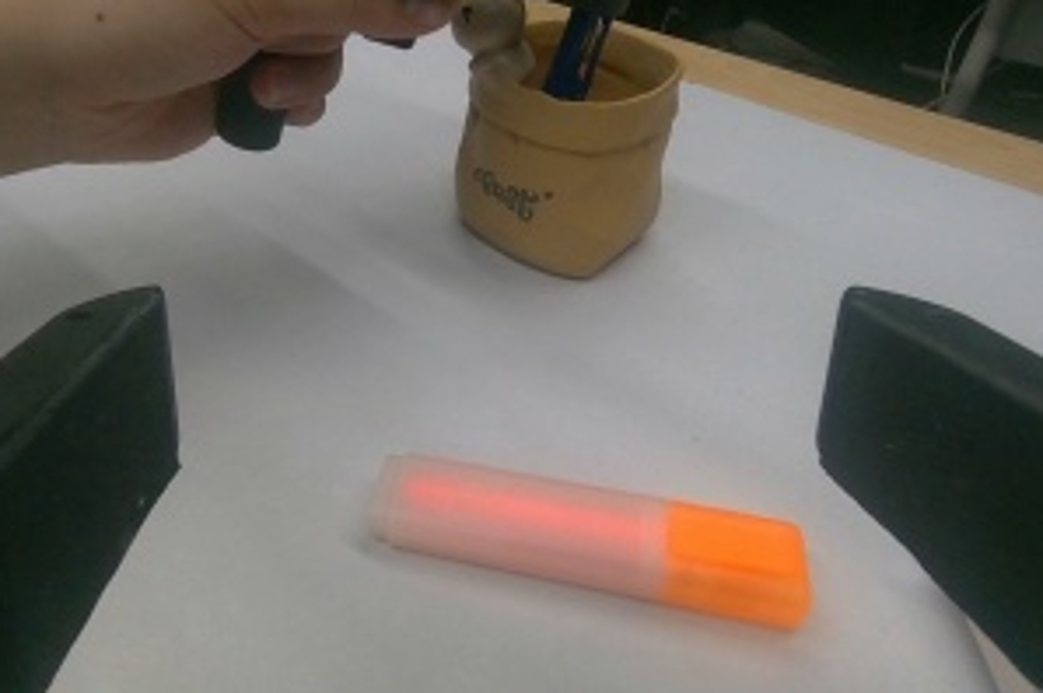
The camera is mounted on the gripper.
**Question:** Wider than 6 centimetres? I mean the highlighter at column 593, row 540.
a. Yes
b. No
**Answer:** b.

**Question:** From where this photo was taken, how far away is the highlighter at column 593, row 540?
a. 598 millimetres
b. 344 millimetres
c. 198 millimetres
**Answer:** c.

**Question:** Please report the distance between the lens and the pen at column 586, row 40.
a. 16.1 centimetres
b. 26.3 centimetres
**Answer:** b.

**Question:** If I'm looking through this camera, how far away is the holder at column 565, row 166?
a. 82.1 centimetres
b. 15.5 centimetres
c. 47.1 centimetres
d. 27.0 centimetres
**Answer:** d.

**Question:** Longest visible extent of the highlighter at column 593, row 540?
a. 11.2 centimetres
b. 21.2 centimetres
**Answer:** a.

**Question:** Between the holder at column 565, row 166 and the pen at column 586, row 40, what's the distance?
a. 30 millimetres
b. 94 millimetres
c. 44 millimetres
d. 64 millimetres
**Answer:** c.

